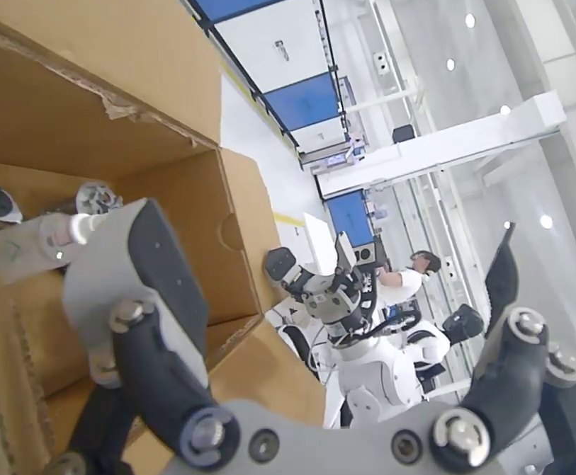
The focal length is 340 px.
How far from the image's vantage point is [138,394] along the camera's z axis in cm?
7.2

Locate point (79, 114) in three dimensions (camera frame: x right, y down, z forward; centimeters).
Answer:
(-16.9, -10.1, 28.6)

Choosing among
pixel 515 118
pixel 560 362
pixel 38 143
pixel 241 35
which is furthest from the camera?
pixel 515 118

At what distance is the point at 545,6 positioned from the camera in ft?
11.46

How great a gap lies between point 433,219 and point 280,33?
4.85 metres

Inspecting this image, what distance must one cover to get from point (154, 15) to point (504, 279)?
0.35m

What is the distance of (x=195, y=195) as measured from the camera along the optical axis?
46.1cm

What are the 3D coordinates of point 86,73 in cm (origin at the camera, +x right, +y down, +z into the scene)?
(-13.9, -11.3, 23.8)

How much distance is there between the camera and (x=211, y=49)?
1.355 ft

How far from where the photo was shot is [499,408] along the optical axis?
0.195 ft

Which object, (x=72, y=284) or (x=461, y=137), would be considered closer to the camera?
(x=72, y=284)

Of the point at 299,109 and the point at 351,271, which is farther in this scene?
the point at 299,109

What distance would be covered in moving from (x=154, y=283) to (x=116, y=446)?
3.6 cm

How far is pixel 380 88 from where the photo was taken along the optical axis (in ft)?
19.63

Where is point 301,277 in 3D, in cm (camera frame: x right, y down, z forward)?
(2.1, 5.7, 49.0)

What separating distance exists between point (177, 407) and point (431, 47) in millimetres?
6981

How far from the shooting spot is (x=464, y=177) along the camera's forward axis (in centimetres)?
601.3

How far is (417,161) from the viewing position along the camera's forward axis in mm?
5261

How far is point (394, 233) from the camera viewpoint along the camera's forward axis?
6.97m

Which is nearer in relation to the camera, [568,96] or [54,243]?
[54,243]

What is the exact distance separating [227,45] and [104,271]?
143.62 inches

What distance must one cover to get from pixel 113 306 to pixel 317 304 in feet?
1.30

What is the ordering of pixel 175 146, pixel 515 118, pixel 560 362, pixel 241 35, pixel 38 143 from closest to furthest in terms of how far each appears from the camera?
pixel 560 362, pixel 38 143, pixel 175 146, pixel 241 35, pixel 515 118
